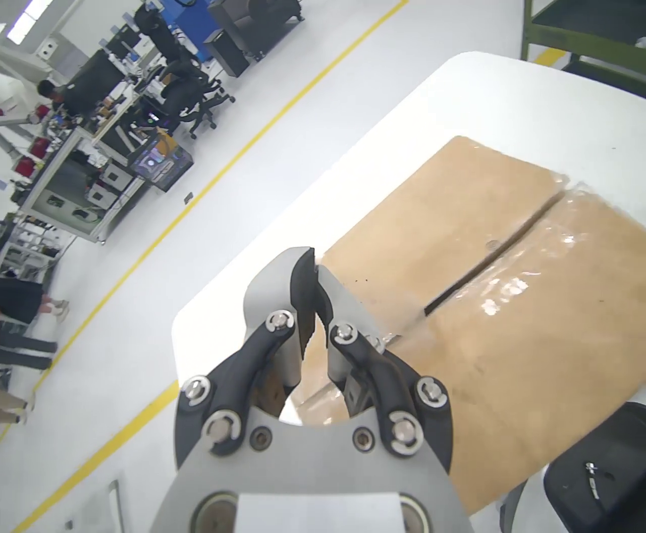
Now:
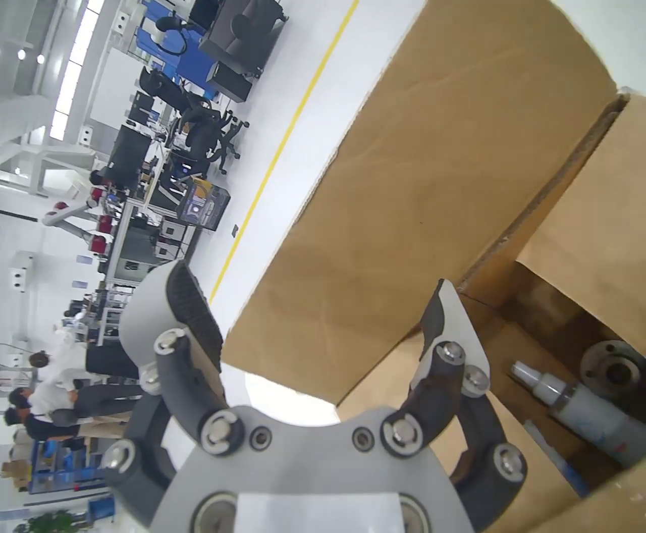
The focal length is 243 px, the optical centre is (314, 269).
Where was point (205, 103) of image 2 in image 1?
[195, 62]
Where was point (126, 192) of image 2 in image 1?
[78, 119]
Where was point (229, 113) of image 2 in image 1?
[217, 82]
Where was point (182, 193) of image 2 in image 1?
[141, 141]
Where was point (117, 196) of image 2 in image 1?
[64, 121]
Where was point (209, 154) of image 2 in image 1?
[182, 113]
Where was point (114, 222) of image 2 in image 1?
[50, 148]
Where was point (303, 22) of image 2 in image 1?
[316, 29]
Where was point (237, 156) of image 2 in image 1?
[213, 126]
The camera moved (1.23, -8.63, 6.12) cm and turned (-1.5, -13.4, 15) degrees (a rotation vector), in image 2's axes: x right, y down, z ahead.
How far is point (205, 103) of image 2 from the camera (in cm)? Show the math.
Match in image 1: (195, 62)
Lens distortion: too large to triangulate
Depth ≈ 303.8 cm
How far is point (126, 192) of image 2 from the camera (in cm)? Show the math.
Match in image 1: (78, 119)
Lens distortion: too large to triangulate
Depth ≈ 274.1 cm
